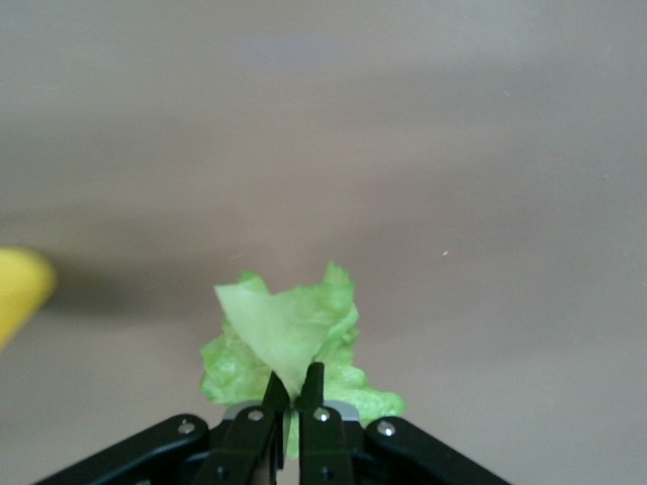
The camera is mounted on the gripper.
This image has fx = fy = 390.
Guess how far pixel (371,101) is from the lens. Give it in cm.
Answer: ~24.1 cm
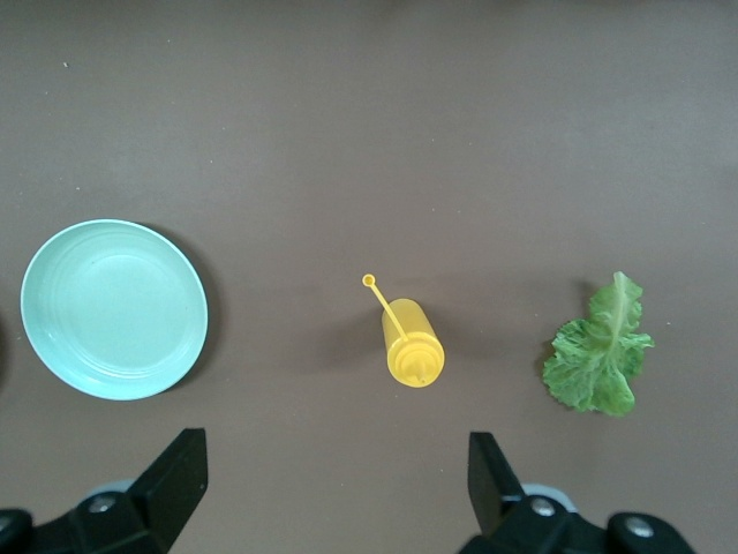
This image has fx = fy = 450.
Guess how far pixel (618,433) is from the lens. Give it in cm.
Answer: ~53.3 cm
